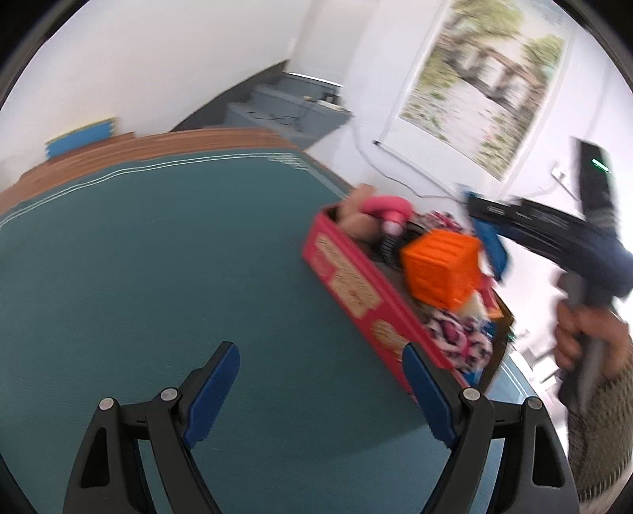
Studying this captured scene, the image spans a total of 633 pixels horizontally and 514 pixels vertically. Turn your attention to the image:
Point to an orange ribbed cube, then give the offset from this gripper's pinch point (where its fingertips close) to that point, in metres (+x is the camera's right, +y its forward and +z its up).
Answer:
(443, 269), offset (0.094, 0.036, 0.041)

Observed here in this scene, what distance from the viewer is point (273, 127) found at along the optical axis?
4.108 ft

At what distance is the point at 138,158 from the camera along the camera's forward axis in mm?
307

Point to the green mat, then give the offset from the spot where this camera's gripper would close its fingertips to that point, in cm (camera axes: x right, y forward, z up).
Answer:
(150, 277), offset (-15.4, 5.2, 3.6)

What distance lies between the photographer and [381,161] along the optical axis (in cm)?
125.9

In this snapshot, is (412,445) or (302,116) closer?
(412,445)

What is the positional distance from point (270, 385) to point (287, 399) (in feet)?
0.053

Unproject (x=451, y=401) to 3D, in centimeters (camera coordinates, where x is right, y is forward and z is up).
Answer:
(4.4, 6.5, -4.1)

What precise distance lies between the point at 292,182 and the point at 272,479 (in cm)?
39.5

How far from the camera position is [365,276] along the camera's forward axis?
0.209 metres

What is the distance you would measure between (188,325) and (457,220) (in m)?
1.245

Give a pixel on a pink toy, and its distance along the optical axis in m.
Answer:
[392, 210], 0.208 m

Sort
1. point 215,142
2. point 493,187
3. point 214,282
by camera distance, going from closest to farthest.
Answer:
1. point 214,282
2. point 215,142
3. point 493,187

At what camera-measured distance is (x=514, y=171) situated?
0.759 meters

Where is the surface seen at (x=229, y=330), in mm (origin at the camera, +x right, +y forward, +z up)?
(-71, 179, -41)

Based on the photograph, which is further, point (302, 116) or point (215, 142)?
point (302, 116)

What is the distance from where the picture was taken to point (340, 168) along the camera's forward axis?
1.487m

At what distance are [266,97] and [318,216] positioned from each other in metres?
1.855

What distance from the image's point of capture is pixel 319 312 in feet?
0.728

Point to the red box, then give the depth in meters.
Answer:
(348,285), 0.226 meters

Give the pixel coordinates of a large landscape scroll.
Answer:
[487,79]

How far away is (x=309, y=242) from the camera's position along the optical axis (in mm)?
258
